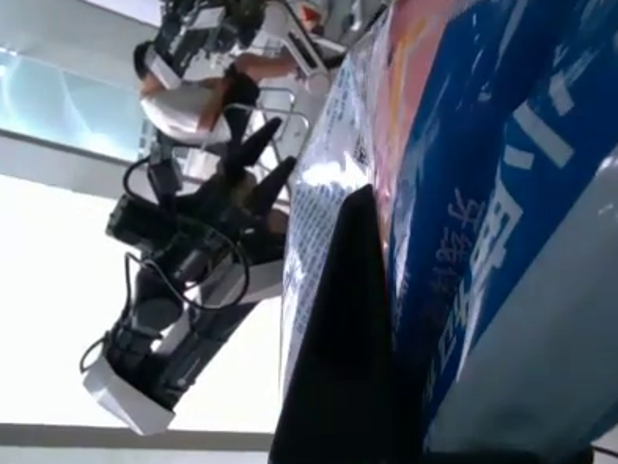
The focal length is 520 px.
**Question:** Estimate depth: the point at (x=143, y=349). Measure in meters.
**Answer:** Close to 0.607m.

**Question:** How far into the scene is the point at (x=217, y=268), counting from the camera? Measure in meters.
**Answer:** It's roughly 0.569m from the lens.

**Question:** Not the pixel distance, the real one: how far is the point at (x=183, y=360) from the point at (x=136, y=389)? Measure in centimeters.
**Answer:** About 6.5cm apart.

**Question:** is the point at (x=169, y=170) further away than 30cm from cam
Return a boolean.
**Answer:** true

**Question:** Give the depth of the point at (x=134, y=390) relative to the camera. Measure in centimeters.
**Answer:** 61.1cm.

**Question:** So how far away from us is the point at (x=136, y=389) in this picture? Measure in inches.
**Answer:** The point at (x=136, y=389) sits about 24.2in away.

